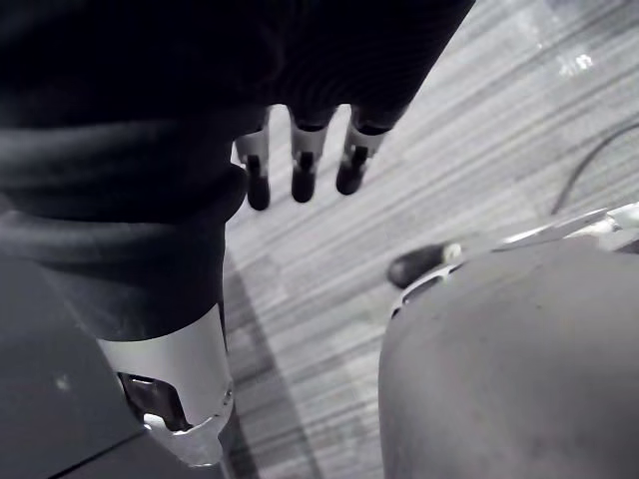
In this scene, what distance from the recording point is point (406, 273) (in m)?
0.549

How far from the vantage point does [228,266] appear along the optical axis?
67.6cm

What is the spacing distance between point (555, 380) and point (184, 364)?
0.342 feet

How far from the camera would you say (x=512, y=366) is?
0.319ft

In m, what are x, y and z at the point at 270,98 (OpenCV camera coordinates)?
(-0.009, -0.034, 0.067)

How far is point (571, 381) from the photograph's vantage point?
8.4cm

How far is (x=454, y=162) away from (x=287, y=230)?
1.134 ft

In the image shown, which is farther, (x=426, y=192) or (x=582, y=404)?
(x=426, y=192)

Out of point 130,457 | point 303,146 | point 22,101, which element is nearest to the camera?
point 22,101

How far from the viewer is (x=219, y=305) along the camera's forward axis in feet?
0.267

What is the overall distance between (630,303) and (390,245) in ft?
1.546

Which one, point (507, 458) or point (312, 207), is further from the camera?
point (312, 207)

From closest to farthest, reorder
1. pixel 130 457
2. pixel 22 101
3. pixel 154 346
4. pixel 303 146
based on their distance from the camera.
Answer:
pixel 22 101, pixel 154 346, pixel 303 146, pixel 130 457

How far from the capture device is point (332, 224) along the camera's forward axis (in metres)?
0.605

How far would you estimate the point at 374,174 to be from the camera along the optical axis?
58.6 cm

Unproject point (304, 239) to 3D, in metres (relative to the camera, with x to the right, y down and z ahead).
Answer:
(-0.014, -0.022, 0.623)

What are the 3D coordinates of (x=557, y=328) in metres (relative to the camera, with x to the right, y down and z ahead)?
(0.084, 0.027, 0.101)

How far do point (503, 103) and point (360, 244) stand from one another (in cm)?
35.2

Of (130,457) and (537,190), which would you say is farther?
(537,190)

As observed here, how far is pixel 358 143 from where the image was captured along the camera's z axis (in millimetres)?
150

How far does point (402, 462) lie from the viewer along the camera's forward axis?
102mm

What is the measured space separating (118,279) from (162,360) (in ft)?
0.076

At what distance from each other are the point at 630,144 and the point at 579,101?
0.104 meters
